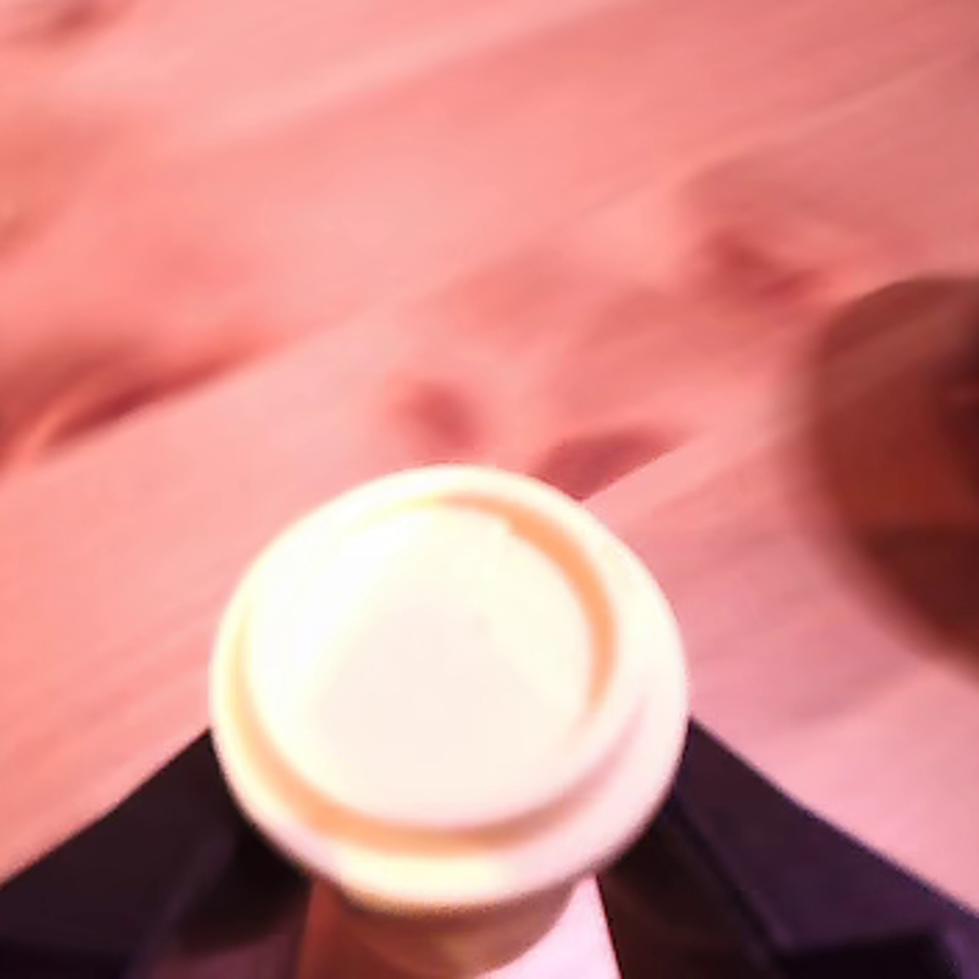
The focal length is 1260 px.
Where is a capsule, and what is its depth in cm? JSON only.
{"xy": [450, 683], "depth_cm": 8.2}
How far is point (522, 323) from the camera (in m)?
0.204
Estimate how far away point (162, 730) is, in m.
0.159
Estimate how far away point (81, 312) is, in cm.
19.4
